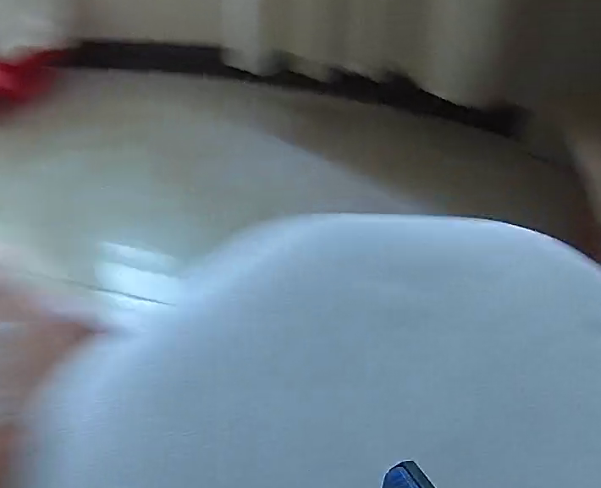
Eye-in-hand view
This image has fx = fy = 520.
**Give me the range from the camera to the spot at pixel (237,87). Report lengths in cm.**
132.3 centimeters.

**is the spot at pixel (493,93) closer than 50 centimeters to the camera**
No.

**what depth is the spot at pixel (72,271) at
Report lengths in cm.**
80.9 centimeters.

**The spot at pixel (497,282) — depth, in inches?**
10.5 inches.

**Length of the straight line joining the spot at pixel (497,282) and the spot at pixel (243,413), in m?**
0.155 meters.

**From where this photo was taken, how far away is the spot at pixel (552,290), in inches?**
10.4 inches.

